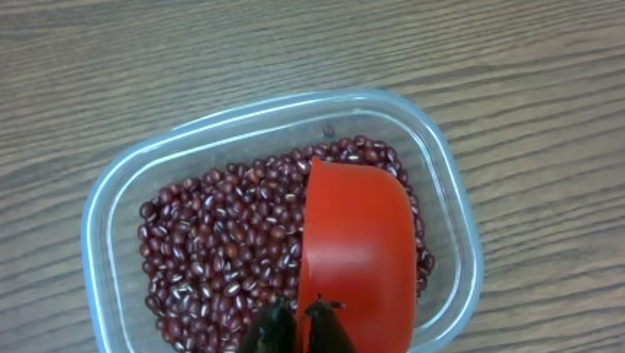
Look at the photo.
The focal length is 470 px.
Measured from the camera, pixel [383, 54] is 282 millimetres away.
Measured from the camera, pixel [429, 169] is 205 millimetres away.
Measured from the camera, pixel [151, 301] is 214 millimetres away.
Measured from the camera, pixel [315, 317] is 85 millimetres away.
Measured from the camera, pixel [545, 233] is 266 millimetres away.
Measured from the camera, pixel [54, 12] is 284 millimetres away.
